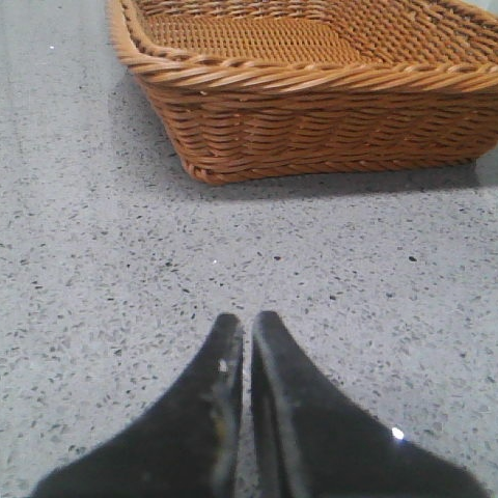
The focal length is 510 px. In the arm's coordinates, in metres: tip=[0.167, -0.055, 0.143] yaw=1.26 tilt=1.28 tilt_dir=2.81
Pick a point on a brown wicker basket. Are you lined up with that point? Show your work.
Brown wicker basket: pixel (330, 104)
Going straight down, the gripper lands at: (226, 461)
Offset right in the picture ≈ 0.033 m
Offset up in the picture ≈ 0.128 m
Picture right, in the arm's axes = (cos(yaw), sin(yaw)) = (cos(1.26), sin(1.26)) = (0.306, 0.952)
Picture up, in the arm's axes = (-sin(yaw), cos(yaw)) = (-0.952, 0.306)
Move = offset right × picture right + offset up × picture up = 0.033 × (0.306, 0.952) + 0.128 × (-0.952, 0.306) = (-0.112, 0.071) m
New position = tip + move = (0.167, -0.055) + (-0.112, 0.071) = (0.055, 0.016) m
Length of the move = √((-0.112)² + 0.071²) = 0.133 m
Lined up (within 0.02 m)? 0.133 ≥ 0.02, so no
